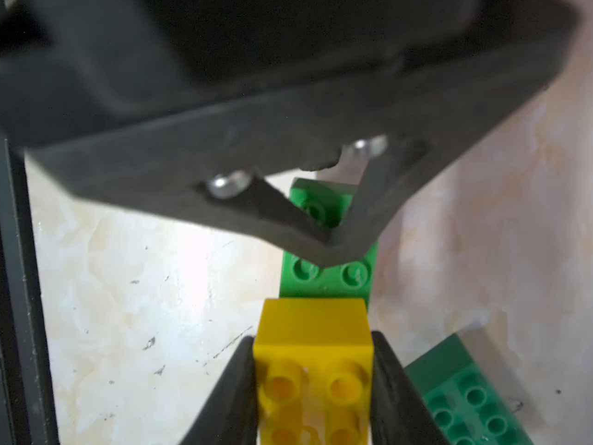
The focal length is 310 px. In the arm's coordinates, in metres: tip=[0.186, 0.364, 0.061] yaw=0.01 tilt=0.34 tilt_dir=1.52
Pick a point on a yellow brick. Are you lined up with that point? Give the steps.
Yellow brick: at (314, 369)
Where the gripper would land: (318, 356)
Gap right in the picture ≈ -0.002 m
Gap up in the picture ≈ 0.004 m
Picture right, in the arm's axes = (cos(yaw), sin(yaw)) = (cos(0.01), sin(0.01)) = (1.000, 0.010)
Picture up, in the arm's axes = (-sin(yaw), cos(yaw)) = (-0.010, 1.000)
Move = gap right × picture right + gap up × picture up = -0.002 × (1.000, 0.010) + 0.004 × (-0.010, 1.000) = (-0.002, 0.004) m
Target = tip + move = (0.186, 0.364) + (-0.002, 0.004) = (0.184, 0.368) m
Length of the move = √((-0.002)² + 0.004²) = 0.004 m
Lined up (within 0.02 m)? 0.004 < 0.02, so yes
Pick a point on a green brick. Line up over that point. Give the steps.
Green brick: at (328, 279)
Where the gripper would land: (318, 356)
Gap right in the picture ≈ 0.003 m
Gap up in the picture ≈ 0.020 m
Picture right, in the arm's axes = (cos(yaw), sin(yaw)) = (cos(0.01), sin(0.01)) = (1.000, 0.010)
Picture up, in the arm's axes = (-sin(yaw), cos(yaw)) = (-0.010, 1.000)
Move = gap right × picture right + gap up × picture up = 0.003 × (1.000, 0.010) + 0.020 × (-0.010, 1.000) = (0.003, 0.020) m
Target = tip + move = (0.186, 0.364) + (0.003, 0.020) = (0.189, 0.384) m
Length of the move = √(0.003² + 0.020²) = 0.02022 m
Lined up already (within 0.02 m)? 0.02022 ≥ 0.02, so no
